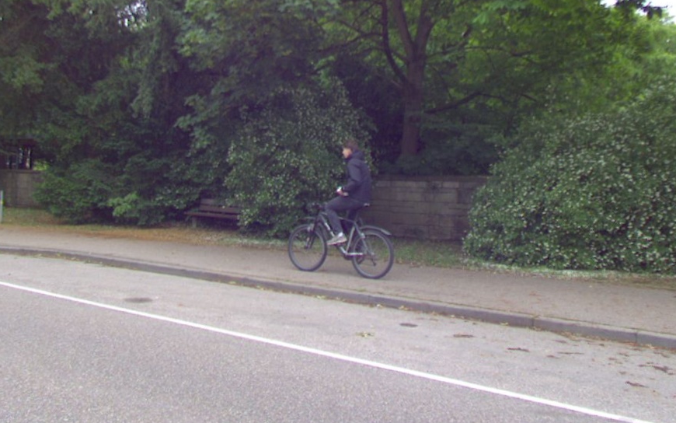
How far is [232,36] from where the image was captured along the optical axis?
1284 centimetres

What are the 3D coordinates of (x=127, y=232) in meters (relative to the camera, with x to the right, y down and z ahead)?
(-4.73, 0.45, 17.11)

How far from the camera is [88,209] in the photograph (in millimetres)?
17713

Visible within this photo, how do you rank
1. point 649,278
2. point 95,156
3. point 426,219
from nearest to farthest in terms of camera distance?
point 649,278, point 426,219, point 95,156

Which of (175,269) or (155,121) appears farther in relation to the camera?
(155,121)

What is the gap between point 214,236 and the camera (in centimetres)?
1639

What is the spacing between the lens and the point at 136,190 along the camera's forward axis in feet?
57.3

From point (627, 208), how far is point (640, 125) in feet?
3.94

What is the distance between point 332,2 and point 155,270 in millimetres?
4701

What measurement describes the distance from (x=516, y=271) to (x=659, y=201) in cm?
228

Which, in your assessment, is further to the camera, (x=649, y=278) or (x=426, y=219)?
(x=426, y=219)

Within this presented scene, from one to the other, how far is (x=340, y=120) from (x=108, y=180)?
5725 mm

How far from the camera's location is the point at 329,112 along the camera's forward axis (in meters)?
16.1

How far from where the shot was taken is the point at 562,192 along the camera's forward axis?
11296 millimetres

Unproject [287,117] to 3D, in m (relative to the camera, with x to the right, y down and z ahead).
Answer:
(-1.08, -1.91, 16.12)

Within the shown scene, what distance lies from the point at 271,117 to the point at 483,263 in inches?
212

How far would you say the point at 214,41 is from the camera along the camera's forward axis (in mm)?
13039

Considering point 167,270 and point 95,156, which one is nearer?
point 167,270

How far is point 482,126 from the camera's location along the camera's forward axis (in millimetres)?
19434

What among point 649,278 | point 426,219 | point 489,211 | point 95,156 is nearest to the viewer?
point 649,278

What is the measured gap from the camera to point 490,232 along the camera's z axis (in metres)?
12.8

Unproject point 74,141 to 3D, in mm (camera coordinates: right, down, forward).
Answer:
(-6239, -1587, 17824)

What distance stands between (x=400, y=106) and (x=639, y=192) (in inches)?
288
